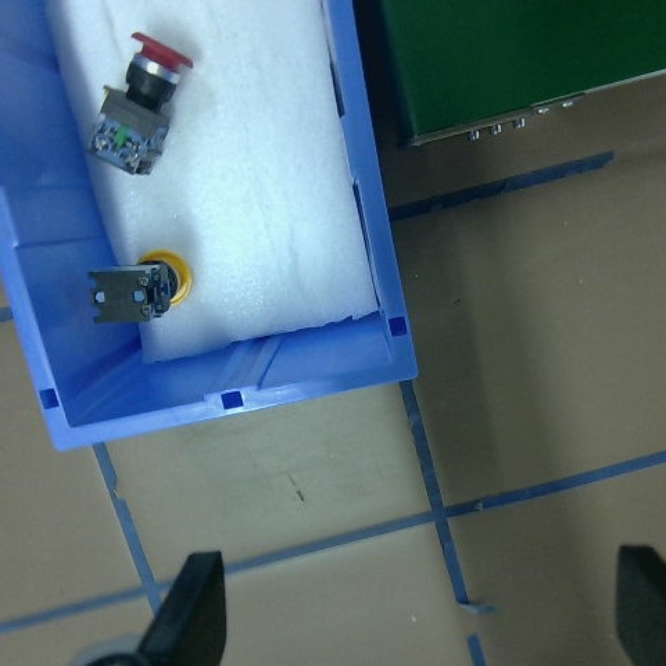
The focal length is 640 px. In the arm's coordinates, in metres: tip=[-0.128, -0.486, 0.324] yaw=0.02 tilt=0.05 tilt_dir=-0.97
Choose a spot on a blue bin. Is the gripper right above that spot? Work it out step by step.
Blue bin: pixel (99, 391)
Spot straight below the gripper: (382, 390)
Gap right in the picture ~ -0.168 m
Gap up in the picture ~ -0.008 m
Picture right, in the arm's axes = (cos(yaw), sin(yaw)) = (cos(0.02), sin(0.02)) = (1.000, 0.020)
Picture up, in the arm's axes = (-sin(yaw), cos(yaw)) = (-0.020, 1.000)
Move = gap right * picture right + gap up * picture up = -0.168 * (1.000, 0.020) + (-0.008) * (-0.020, 1.000) = (-0.168, -0.011) m
New position = tip + move = (-0.128, -0.486) + (-0.168, -0.011) = (-0.296, -0.497) m
Distance to move = sqrt((-0.168)**2 + (-0.011)**2) = 0.168 m
Lined up (within 0.02 m)? 0.168 >= 0.02, so no
